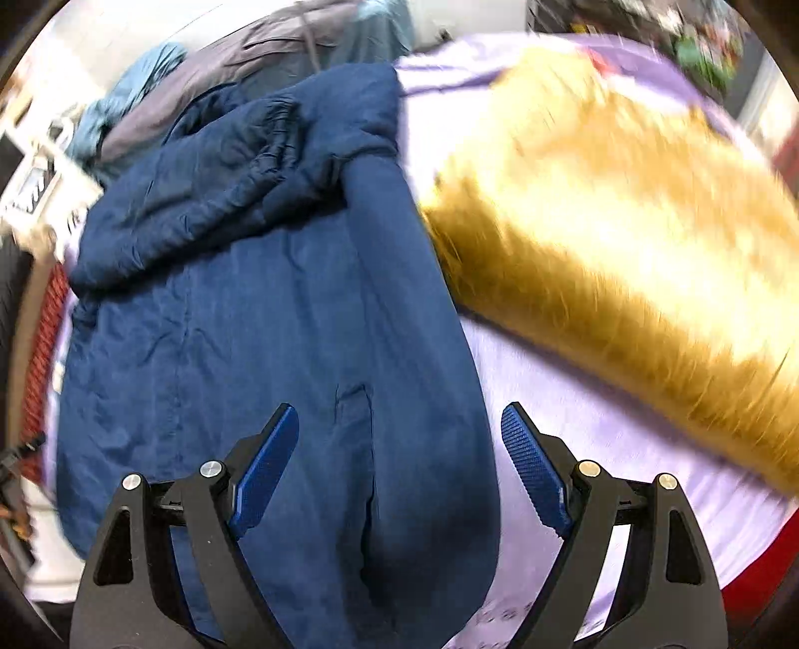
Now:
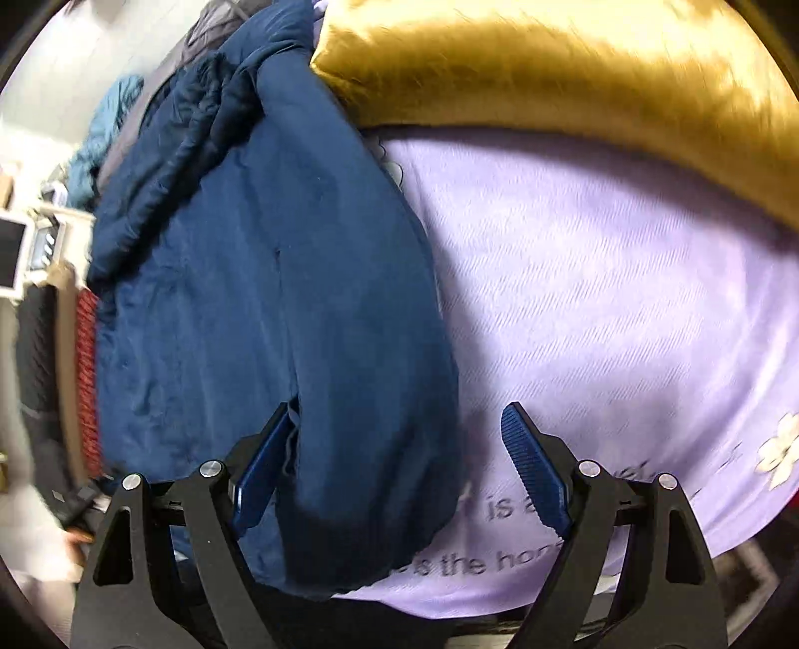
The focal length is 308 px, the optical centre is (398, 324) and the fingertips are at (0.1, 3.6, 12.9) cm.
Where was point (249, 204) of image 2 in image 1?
[297, 309]
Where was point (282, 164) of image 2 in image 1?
[351, 291]
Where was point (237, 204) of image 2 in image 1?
[280, 300]
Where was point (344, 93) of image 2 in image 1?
[451, 273]
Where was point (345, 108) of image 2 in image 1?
[444, 278]
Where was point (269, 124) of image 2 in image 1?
[339, 232]
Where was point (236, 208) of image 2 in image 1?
[277, 303]
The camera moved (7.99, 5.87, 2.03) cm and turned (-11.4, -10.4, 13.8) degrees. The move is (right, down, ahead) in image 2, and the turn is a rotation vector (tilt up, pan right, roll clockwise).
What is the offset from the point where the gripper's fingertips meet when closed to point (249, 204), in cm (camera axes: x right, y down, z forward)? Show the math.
Match in image 1: (297, 309)
Lens distortion: too large to triangulate
Estimated depth ≈ 20.9 cm
Right of the camera ≈ -11.7 cm
Down from the camera ≈ -9.5 cm
Offset = (right, down, depth) − fingertips = (-11.7, -9.5, 20.9) − (0.1, 3.6, 12.9) = (-11.8, -13.1, 8.0) cm
Between the fingers? no
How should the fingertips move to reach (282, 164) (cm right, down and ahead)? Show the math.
Match in image 1: (351, 291)
Lens distortion: too large to triangulate
Estimated depth ≈ 19.2 cm
Right of the camera ≈ -8.4 cm
Down from the camera ≈ -11.7 cm
Offset = (right, down, depth) − fingertips = (-8.4, -11.7, 19.2) − (0.1, 3.6, 12.9) = (-8.5, -15.3, 6.3) cm
Between the fingers? no
